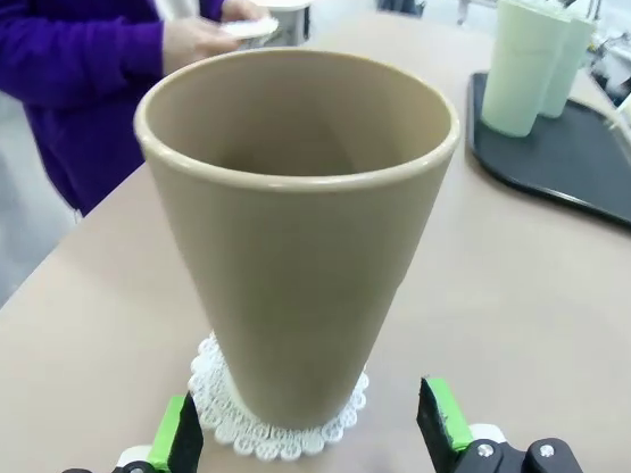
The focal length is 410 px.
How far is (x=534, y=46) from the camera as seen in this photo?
36.4 cm

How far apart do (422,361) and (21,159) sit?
275.2 cm

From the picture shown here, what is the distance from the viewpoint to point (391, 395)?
0.212 meters

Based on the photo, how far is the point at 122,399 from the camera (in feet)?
0.652

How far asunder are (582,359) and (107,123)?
60.0 cm

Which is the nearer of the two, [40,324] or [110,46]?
[40,324]

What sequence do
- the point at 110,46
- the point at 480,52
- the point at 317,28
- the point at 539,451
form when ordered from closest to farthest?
the point at 539,451
the point at 110,46
the point at 480,52
the point at 317,28

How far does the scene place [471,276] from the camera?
282 mm

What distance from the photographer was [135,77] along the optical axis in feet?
1.533

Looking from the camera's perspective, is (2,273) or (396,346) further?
(2,273)

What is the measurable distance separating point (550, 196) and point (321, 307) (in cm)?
33.7

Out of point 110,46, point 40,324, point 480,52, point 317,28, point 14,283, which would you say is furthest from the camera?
point 317,28

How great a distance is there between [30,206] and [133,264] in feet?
6.663

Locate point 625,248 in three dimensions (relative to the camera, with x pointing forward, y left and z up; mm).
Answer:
(318, -299, -7)

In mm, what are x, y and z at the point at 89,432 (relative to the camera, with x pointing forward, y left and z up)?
(181, 122, -104)

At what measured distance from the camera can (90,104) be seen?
47.5 cm

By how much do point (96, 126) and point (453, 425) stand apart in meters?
0.572

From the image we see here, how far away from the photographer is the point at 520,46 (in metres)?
0.372

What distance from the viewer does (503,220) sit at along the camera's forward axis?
333 millimetres

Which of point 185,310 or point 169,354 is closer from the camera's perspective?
point 169,354

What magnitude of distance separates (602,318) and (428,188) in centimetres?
25.6

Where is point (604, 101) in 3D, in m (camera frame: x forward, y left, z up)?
(0.648, -0.571, 0.275)

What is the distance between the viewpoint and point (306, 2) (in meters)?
1.094
